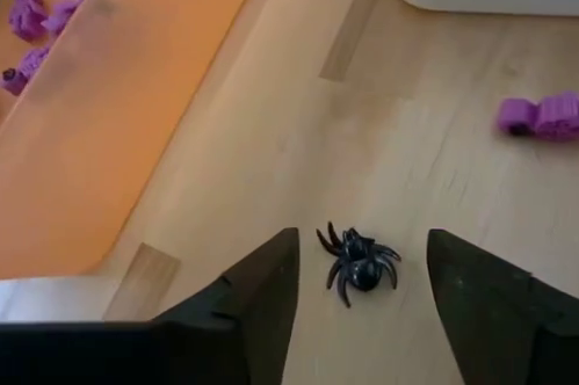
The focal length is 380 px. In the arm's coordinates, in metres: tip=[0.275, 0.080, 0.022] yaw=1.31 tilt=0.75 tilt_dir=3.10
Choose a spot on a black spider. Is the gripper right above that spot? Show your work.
Black spider: at (362, 263)
Going straight down, the gripper lands at: (374, 260)
Error right in the image ~ -0.004 m
Error up in the image ~ -0.001 m
Image right, in the arm's axes = (cos(yaw), sin(yaw)) = (cos(1.31), sin(1.31)) = (0.258, 0.966)
Image up, in the arm's axes = (-sin(yaw), cos(yaw)) = (-0.966, 0.258)
Move = error right * image right + error up * image up = -0.004 * (0.258, 0.966) + (-0.001) * (-0.966, 0.258) = (0.000, -0.004) m
New position = tip + move = (0.275, 0.080) + (0.000, -0.004) = (0.275, 0.076) m
Distance to move = sqrt(0.000**2 + (-0.004)**2) = 0.004 m
Lined up (within 0.02 m)? 0.004 < 0.02, so yes
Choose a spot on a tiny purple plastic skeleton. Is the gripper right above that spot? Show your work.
Tiny purple plastic skeleton: at (567, 117)
Going straight down, the gripper lands at: (374, 260)
Error right in the image ~ 0.067 m
Error up in the image ~ 0.042 m
Image right, in the arm's axes = (cos(yaw), sin(yaw)) = (cos(1.31), sin(1.31)) = (0.258, 0.966)
Image up, in the arm's axes = (-sin(yaw), cos(yaw)) = (-0.966, 0.258)
Move = error right * image right + error up * image up = 0.067 * (0.258, 0.966) + 0.042 * (-0.966, 0.258) = (-0.023, 0.076) m
New position = tip + move = (0.275, 0.080) + (-0.023, 0.076) = (0.252, 0.156) m
Distance to move = sqrt((-0.023)**2 + 0.076**2) = 0.079 m
Lined up (within 0.02 m)? 0.079 >= 0.02, so no
